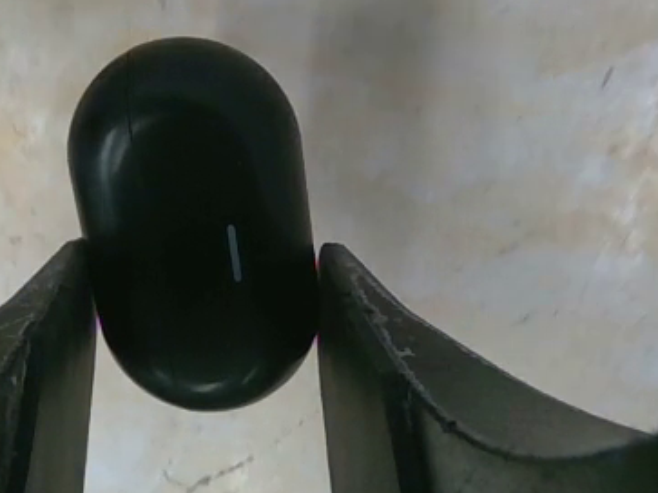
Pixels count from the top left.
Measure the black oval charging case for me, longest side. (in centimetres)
Approx. 6.5 centimetres.
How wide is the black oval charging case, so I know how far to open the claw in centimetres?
Approx. 3.7 centimetres.
